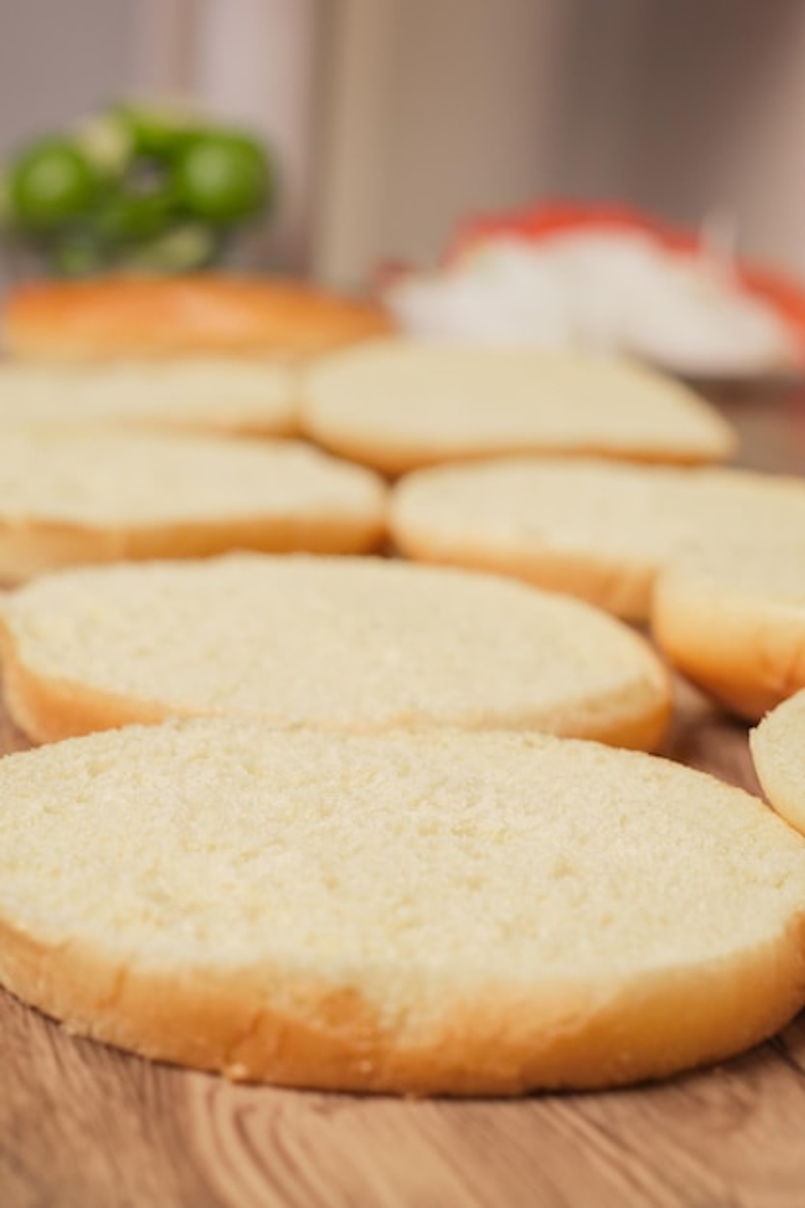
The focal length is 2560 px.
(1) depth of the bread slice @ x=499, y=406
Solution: 66 centimetres
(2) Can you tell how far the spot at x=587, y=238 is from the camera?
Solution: 85 centimetres
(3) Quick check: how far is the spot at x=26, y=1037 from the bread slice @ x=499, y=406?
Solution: 30 centimetres
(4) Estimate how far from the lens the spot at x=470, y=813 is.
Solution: 42 centimetres
